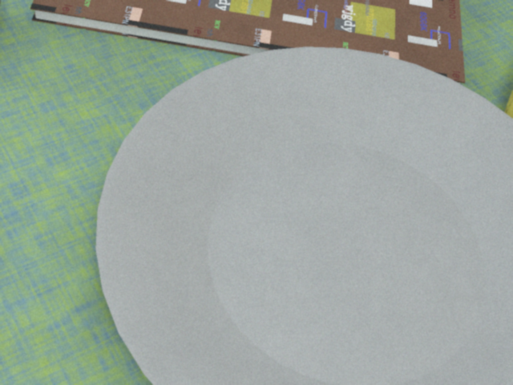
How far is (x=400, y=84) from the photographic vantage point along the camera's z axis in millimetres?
418

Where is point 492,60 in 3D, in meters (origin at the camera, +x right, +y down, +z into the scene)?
(0.142, -0.080, 0.468)

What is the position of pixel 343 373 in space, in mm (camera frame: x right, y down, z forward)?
(37, 78, 334)

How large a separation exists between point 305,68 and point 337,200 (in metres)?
0.08

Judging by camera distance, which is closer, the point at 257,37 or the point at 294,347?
the point at 294,347

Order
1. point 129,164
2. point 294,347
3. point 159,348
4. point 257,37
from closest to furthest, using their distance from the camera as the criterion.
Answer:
point 159,348
point 294,347
point 129,164
point 257,37

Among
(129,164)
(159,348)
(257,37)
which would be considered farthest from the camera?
(257,37)

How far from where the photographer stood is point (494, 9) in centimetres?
49.6

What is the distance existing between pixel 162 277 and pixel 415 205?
0.14 m

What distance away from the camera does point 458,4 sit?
480 millimetres

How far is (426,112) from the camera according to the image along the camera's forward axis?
414 mm

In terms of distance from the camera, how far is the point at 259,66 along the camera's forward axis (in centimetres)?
40.9

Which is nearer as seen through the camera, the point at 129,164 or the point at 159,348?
the point at 159,348

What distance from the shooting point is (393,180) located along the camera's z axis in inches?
15.72

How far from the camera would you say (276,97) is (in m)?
0.41

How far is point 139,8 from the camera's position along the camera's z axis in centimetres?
44.2

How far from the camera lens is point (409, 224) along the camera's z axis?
0.38 meters

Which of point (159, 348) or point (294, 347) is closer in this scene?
point (159, 348)

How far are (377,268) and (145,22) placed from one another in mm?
191

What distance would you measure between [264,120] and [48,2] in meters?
0.14

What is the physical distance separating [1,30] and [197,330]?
215 mm

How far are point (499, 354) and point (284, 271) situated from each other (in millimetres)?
102

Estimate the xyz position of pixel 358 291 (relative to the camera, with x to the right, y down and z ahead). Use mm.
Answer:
(47, 46, 358)
